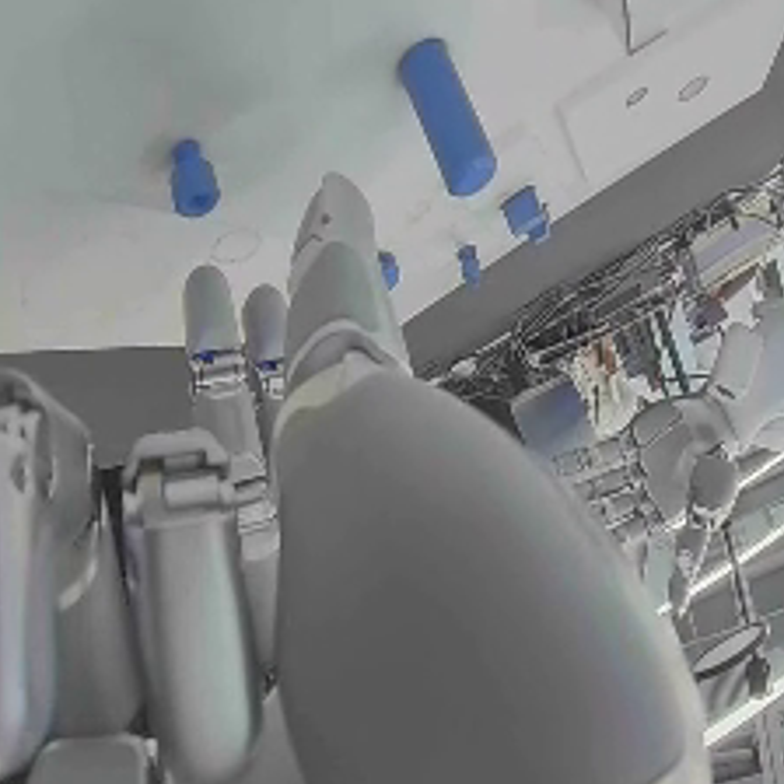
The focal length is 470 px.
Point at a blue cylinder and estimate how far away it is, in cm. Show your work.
Location: (467, 162)
Edge pixels: (417, 47), (478, 188)
Span in pixels = √((478 - 417)² + (188 - 47)²) = 154 px
Actual span ≈ 4.2 cm
Depth = focal length · actual span / span in pixels = 470 · 4.2 / 154 = 12.8 cm
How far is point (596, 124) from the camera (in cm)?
23.6
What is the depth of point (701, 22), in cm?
17.8
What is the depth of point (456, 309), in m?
0.534
